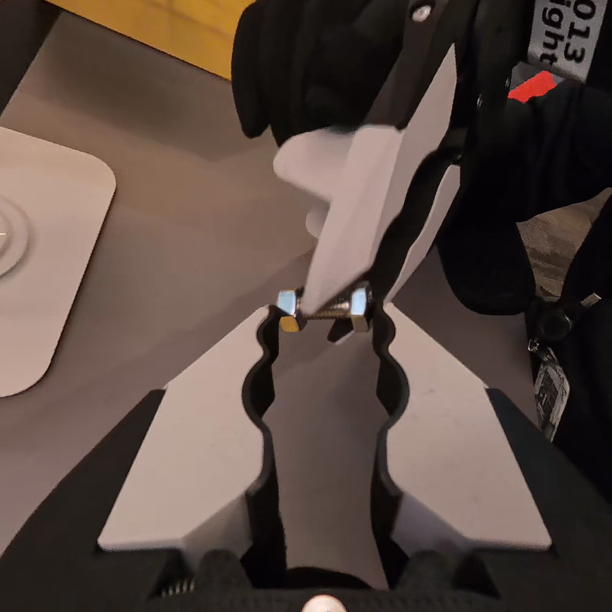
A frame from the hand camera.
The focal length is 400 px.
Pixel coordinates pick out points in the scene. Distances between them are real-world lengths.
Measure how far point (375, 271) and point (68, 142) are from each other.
358 mm
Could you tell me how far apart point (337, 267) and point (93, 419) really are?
250 mm
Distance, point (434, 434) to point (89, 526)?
63 mm
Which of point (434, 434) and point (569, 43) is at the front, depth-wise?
point (434, 434)
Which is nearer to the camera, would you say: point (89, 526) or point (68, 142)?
point (89, 526)
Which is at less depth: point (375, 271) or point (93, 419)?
point (375, 271)
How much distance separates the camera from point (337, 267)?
136 mm
